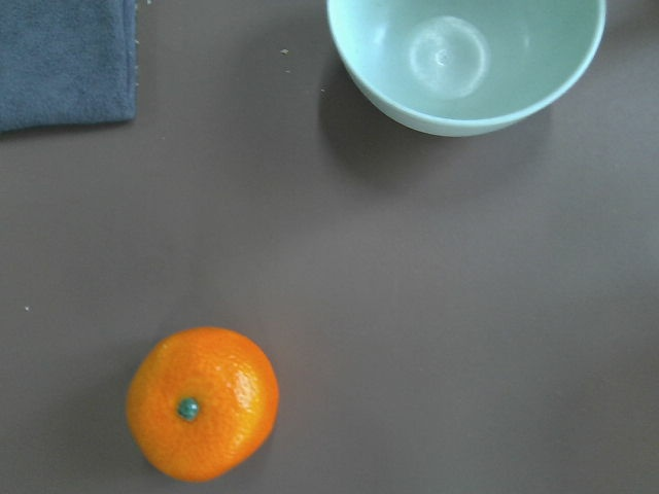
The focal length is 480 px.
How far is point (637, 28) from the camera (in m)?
0.286
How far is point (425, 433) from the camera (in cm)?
25.7
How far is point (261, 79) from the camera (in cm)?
29.7
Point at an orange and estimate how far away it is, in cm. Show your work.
Pixel: (202, 401)
Edge pixels: (164, 338), (240, 462)
Apparent span = √((240 − 164)² + (462 − 338)²) = 145 px
True span ≈ 6.7 cm
Depth = focal length × true span ÷ apparent span = 480 × 6.7 ÷ 145 = 22.2 cm
